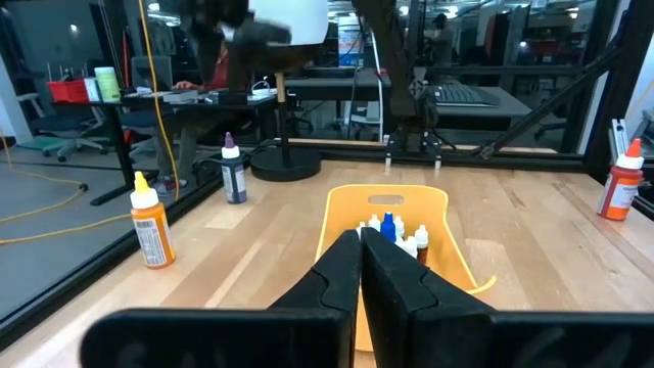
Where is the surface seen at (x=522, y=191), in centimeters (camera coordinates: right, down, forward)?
(35.5, 0.8, 60.5)

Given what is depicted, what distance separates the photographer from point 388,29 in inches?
22.62

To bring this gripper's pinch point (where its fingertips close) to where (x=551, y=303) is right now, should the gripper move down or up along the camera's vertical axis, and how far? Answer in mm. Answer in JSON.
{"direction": "down", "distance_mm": 101}

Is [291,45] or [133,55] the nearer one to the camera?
[291,45]

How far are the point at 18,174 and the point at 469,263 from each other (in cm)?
392.7

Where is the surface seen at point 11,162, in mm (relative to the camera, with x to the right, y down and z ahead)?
(-3084, -244, 3172)

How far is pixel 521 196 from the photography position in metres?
0.58

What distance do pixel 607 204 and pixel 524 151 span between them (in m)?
0.29

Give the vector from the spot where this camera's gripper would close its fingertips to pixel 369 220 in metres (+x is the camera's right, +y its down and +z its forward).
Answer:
(0.041, 0.024, 0.318)

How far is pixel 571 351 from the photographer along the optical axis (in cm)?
3.5

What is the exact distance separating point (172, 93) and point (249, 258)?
195.4 centimetres

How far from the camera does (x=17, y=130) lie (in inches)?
123.10

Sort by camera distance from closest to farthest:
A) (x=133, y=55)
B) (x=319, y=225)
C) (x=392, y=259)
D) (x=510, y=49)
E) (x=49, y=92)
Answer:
(x=392, y=259) < (x=319, y=225) < (x=49, y=92) < (x=133, y=55) < (x=510, y=49)

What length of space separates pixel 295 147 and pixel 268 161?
0.483 feet

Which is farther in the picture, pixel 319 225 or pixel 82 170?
pixel 82 170

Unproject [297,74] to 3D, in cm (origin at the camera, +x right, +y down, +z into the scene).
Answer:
(-11.4, -40.0, 116.8)

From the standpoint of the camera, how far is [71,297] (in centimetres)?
35.1

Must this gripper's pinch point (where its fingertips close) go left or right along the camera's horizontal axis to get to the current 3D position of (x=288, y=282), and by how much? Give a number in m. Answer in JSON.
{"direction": "left", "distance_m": 0.057}

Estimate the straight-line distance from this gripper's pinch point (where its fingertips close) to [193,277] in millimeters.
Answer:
336

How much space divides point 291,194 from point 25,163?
3897 millimetres

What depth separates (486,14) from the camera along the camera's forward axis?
3.14 meters

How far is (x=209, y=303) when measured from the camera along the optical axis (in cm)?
34.6

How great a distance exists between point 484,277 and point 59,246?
222.1 cm

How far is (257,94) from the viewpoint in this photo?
205.9 centimetres

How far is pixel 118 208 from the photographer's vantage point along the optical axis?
2314mm

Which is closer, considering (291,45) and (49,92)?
(291,45)

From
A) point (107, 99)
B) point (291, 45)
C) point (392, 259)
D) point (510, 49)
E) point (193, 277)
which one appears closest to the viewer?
point (392, 259)
